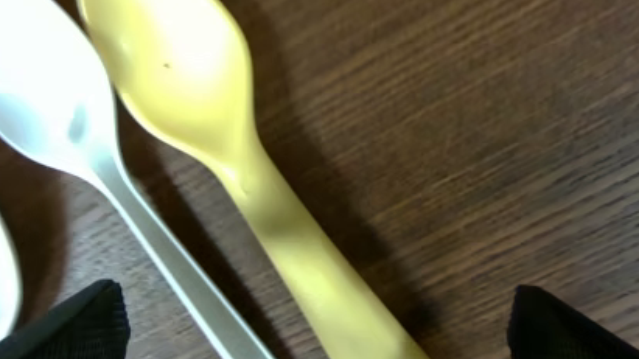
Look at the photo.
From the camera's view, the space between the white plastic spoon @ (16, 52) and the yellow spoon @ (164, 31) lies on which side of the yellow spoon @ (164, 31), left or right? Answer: left
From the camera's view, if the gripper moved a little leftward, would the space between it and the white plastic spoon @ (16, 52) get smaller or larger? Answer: smaller
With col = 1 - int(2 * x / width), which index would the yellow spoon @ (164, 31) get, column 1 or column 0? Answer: column 1
